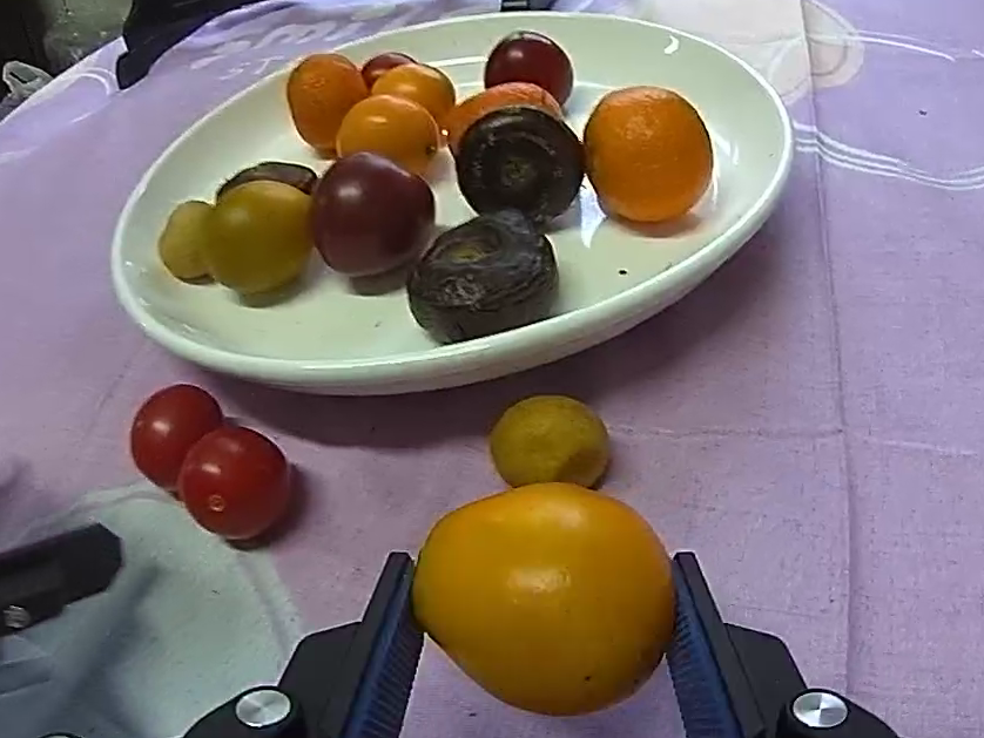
Query: Splitting the picture with one vertical line so the red cherry tomato @ x=236, y=478 and the orange tomato @ x=543, y=588 land on different sides, which side gets the orange tomato @ x=543, y=588: right or left?
Result: right
Query: If the red cherry tomato @ x=236, y=478 were packed so it is in the same image column as the orange tomato @ x=543, y=588, would that mean pushing it left?
Result: no
Query: First claim: the red cherry tomato @ x=236, y=478 is closer to the camera than the orange tomato @ x=543, y=588. Second claim: the orange tomato @ x=543, y=588 is closer to the camera than the red cherry tomato @ x=236, y=478. Which should be rejected, the second claim or the first claim?
Result: the first claim
Query: Suppose the robot wants the white plate @ x=335, y=339 dead centre in its view. Should it rotate the camera right or left?
Result: left
